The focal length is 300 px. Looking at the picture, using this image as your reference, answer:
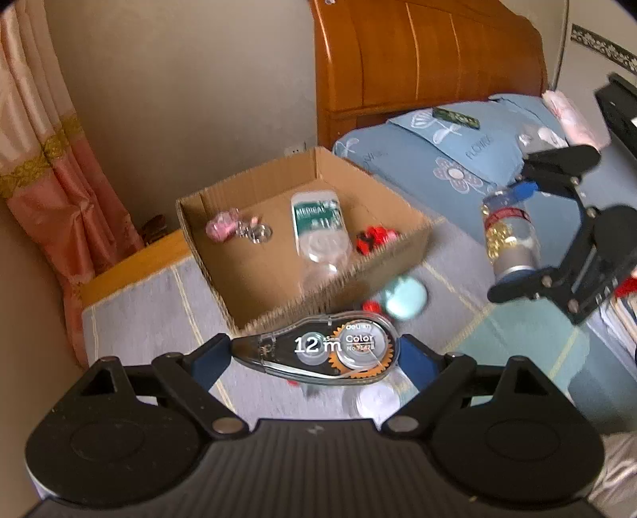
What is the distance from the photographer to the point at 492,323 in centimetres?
32.0

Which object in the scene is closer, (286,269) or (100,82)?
(286,269)

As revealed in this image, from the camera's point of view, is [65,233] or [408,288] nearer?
[408,288]

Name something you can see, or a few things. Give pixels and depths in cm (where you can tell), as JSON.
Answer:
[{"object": "cardboard box", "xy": [398, 247], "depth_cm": 31.4}, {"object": "clear round container", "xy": [374, 399]}, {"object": "mint case", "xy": [404, 297], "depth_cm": 33.0}, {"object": "correction tape dispenser", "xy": [319, 351], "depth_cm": 13.9}]

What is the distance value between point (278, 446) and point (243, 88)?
97.6 centimetres

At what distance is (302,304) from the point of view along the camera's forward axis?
269 millimetres

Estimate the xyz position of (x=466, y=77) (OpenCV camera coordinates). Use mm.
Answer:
(638, -801, 941)

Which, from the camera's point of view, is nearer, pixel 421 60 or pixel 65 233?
pixel 65 233

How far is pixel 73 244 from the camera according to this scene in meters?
0.50

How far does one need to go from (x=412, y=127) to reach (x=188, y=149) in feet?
2.35

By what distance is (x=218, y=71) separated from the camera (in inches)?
28.00

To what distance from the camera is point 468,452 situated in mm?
47

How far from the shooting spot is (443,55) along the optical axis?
2.741 ft

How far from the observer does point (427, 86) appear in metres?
0.89

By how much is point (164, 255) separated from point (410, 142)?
758mm

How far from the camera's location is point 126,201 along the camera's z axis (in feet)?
2.69

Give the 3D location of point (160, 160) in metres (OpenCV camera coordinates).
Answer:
(-0.487, -0.339, 0.804)

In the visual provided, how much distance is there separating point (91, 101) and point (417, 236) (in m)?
0.88
